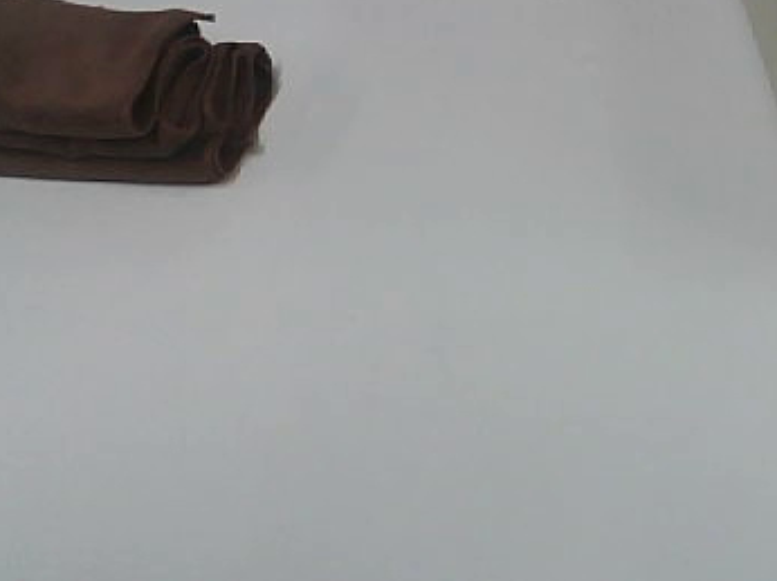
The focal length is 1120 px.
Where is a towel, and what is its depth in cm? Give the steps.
Position in the image: (5, 81)
Edges: (58, 178), (69, 3)
Size in pixels = √((69 - 58)² + (178 - 3)²) = 175 px
Actual size ≈ 8.6 cm
Depth = focal length · actual size / size in pixels = 1120 · 8.6 / 175 = 55.0 cm
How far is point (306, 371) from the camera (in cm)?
45.5
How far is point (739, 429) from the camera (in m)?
0.438
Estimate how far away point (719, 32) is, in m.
0.598
